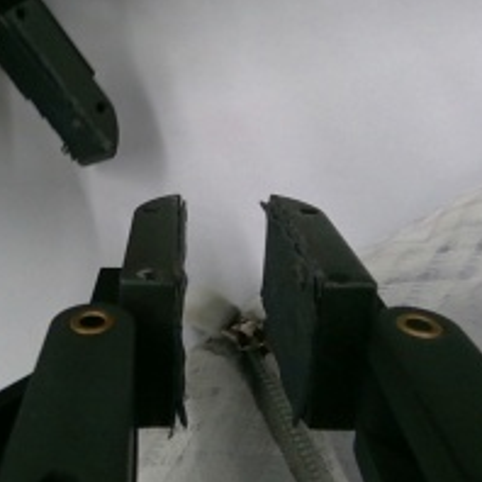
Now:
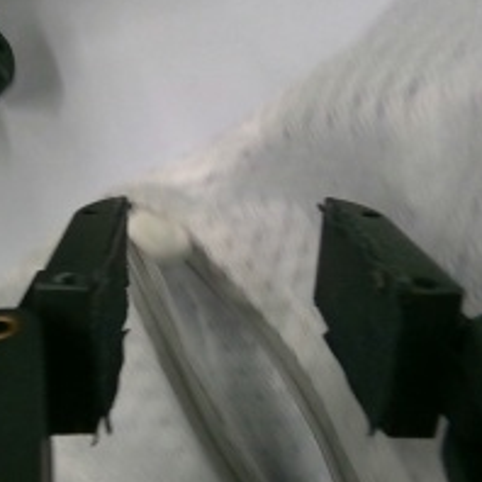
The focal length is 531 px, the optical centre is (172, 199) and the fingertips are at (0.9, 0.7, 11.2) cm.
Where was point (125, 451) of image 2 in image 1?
out of view
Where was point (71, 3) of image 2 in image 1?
[170, 44]
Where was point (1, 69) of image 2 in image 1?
[101, 138]
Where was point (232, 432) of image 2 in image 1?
out of view
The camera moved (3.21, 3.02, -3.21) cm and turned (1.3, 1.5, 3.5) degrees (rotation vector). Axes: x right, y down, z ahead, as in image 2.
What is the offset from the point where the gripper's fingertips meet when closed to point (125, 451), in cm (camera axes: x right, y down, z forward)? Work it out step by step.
In image 1: out of view, so can't triangulate
Depth ≈ 11.9 cm
Right of the camera = (x - centre x) * depth / focal length = (125 - 172) * 11.9 / 531 = -1.1 cm
Down from the camera = (y - centre y) * depth / focal length = (451 - 199) * 11.9 / 531 = 5.6 cm
From the fingertips = (right, down, depth) - fingertips = (-1.1, 5.6, 11.9) - (0.9, 0.7, 11.2) = (-2.0, 4.9, 0.7) cm
Between the fingers? no
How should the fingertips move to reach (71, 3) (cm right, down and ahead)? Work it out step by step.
In image 1: (170, 44)
Lens distortion: small
Corrected for the turn = (170, 44) rotated by (-1.3, -1.5, -3.5) degrees = (147, 58)
Parallax in x = 147 - 71 = 76 px
Pixels from centre = 147 - 172 = -25 px
Depth = (focal length * move right - pixels from centre * move ahead) / parallax = (531 * 3.21 - (-25) * (-3.21)) / 76 = (1704.51 - 80.25) / 76 = 1624.26 / 76 = 21.4 cm
Right of the camera = (x - centre x) * depth / focal length = (71 - 172) * 21.4 / 531 = -4.1 cm
Down from the camera = (y - centre y) * depth / focal length = (3 - 199) * 21.4 / 531 = -7.9 cm
From the fingertips = (right, down, depth) - fingertips = (-4.1, -7.9, 21.4) - (0.9, 0.7, 11.2) = (-5.0, -8.6, 10.2) cm
Between the fingers? no
